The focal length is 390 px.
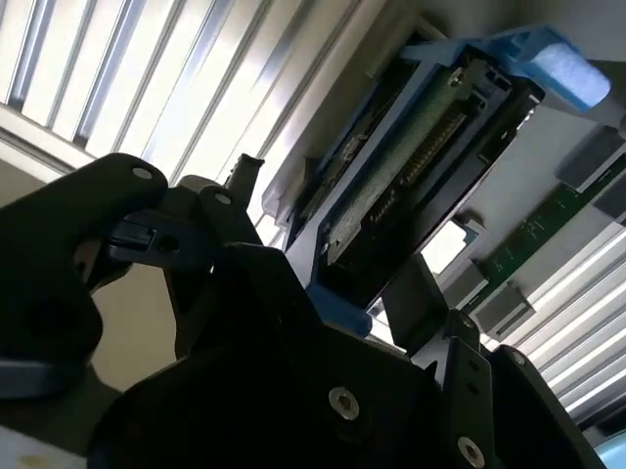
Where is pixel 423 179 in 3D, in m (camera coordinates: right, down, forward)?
(0.028, -0.013, 0.098)

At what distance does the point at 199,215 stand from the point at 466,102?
7.2 cm

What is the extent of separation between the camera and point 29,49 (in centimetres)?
21.6

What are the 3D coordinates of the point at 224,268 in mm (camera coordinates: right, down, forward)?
(-20, 8, 91)

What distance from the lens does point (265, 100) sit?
226 millimetres

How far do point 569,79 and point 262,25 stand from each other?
17.7cm

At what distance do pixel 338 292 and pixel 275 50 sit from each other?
0.516 feet

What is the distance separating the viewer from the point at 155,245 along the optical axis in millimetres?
95

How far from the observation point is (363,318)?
109mm

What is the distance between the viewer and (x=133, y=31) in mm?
210

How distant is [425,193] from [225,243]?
0.170 ft

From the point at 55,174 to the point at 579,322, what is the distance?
1.299 ft

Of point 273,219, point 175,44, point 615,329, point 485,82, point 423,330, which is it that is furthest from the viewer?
point 615,329

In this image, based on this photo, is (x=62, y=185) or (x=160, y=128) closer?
(x=62, y=185)

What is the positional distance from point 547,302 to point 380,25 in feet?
0.76

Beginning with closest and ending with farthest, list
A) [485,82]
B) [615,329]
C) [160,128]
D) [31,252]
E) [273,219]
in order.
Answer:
1. [31,252]
2. [485,82]
3. [160,128]
4. [273,219]
5. [615,329]

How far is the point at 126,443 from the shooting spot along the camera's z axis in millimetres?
53

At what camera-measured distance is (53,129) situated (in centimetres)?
23.8

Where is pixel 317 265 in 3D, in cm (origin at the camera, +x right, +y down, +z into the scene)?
(0.2, 1.0, 11.6)

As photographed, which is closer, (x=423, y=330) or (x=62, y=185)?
(x=62, y=185)

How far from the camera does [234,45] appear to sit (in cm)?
21.2

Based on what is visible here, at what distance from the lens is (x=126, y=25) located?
20.9 cm

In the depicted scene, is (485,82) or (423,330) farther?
(423,330)
